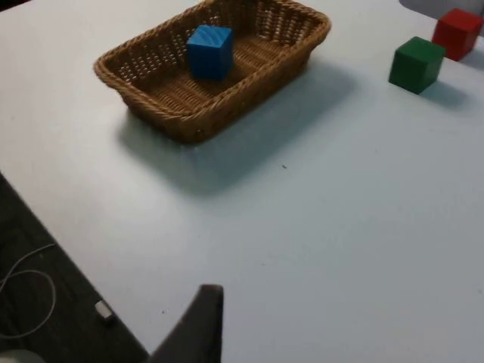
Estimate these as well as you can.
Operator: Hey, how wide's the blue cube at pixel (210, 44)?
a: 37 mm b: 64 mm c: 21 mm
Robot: b
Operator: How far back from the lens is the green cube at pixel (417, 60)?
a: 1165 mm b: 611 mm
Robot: b
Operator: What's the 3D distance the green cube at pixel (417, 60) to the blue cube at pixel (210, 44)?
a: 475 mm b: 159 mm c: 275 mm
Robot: c
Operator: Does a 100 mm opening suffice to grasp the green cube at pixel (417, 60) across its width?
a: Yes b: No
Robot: a
